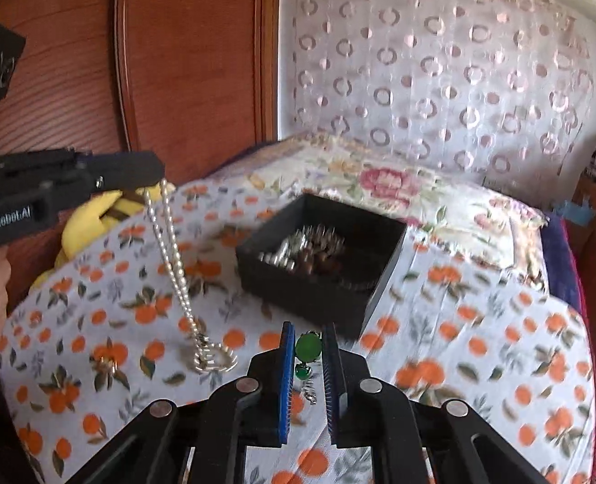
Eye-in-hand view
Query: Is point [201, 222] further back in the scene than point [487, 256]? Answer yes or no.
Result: no
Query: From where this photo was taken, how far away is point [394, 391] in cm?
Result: 7.0 cm
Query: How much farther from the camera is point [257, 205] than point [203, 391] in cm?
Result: 22.9 cm
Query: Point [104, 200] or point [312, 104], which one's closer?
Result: point [104, 200]
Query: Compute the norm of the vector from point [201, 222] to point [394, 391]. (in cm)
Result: 36.0 cm
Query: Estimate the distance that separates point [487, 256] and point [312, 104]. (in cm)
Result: 185.4 cm
